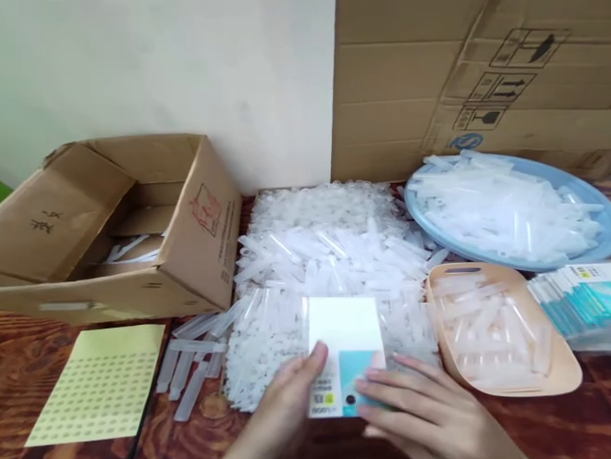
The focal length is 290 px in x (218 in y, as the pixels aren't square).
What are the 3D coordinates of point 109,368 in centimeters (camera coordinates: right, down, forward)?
(-26.9, 25.3, 44.2)

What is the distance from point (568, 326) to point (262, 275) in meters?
0.43

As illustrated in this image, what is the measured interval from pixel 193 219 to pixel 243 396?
0.959 ft

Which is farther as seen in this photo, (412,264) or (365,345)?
(412,264)

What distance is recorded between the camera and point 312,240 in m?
0.48

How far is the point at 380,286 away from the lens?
430mm

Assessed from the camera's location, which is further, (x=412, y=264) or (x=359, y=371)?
(x=412, y=264)

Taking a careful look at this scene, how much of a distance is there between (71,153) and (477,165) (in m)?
0.68

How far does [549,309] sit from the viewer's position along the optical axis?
367 millimetres

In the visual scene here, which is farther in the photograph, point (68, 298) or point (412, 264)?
point (412, 264)

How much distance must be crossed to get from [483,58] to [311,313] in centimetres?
52.5

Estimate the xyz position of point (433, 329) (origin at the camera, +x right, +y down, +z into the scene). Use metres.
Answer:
(0.180, 0.185, 0.403)

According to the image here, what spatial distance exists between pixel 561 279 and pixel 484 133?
373 millimetres

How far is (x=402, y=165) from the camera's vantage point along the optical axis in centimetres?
60.2

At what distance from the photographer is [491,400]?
375mm

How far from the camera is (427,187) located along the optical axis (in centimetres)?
49.2

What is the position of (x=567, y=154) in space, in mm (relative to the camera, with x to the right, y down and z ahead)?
(549, -209, 544)

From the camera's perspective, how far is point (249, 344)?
424 millimetres

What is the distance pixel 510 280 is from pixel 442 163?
296mm

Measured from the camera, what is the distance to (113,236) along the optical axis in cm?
57.7

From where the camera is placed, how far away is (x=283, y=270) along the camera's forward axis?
470 millimetres
